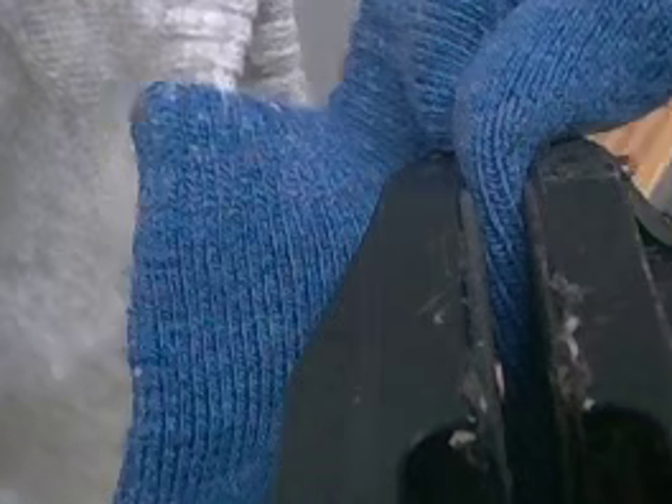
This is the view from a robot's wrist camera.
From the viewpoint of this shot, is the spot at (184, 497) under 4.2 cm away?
No

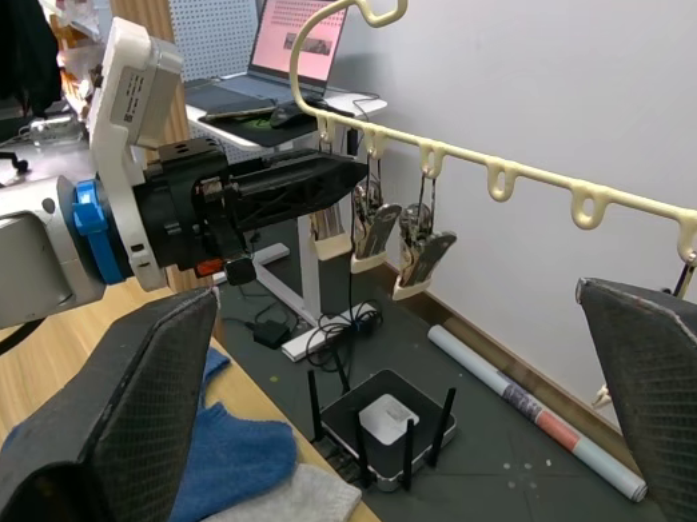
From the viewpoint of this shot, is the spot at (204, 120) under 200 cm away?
Yes

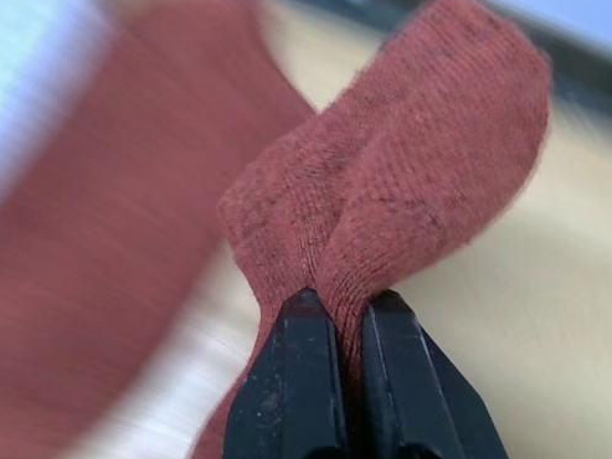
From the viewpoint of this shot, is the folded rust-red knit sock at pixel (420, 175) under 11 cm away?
Yes

